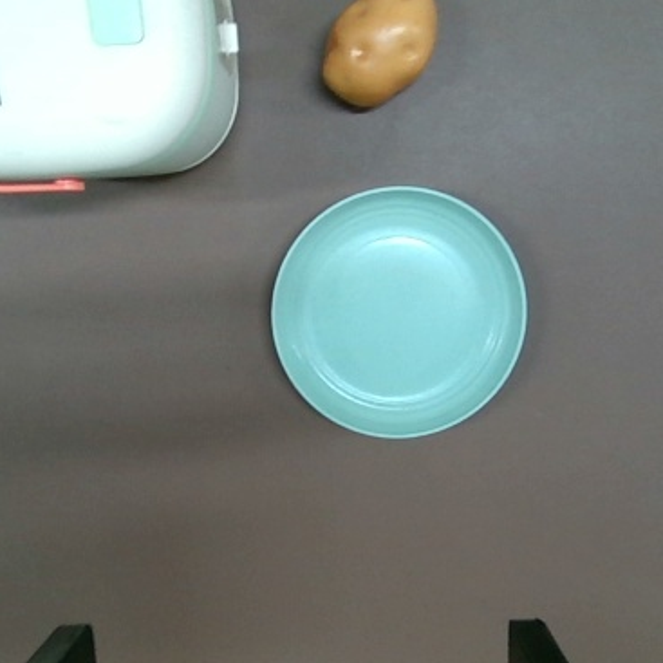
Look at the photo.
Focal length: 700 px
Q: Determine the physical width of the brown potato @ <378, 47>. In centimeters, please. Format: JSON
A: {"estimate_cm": 8.9}
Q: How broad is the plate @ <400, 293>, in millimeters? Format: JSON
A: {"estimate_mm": 200}
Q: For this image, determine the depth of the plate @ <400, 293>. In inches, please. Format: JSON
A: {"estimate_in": 21.8}
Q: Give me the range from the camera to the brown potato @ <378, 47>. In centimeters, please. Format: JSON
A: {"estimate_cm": 46.7}
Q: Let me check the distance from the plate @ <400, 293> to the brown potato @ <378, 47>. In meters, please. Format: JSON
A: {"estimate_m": 0.179}
